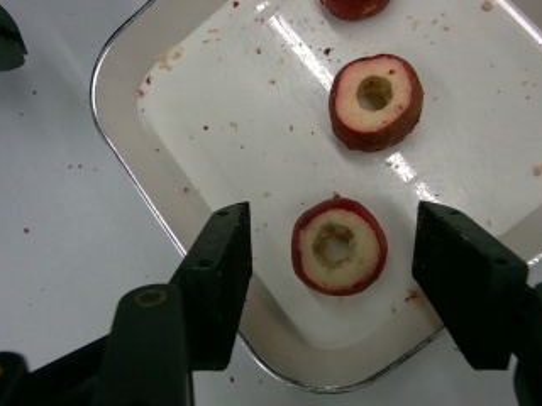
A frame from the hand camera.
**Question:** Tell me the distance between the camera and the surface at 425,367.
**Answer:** 12.0 centimetres

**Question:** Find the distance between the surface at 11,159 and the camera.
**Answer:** 17.1 centimetres

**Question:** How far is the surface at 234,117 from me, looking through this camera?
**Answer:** 14.3 centimetres

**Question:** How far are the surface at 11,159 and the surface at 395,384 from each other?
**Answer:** 18.4 centimetres

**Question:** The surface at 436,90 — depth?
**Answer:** 12.4 centimetres

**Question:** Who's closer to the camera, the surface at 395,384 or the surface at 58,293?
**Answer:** The surface at 395,384

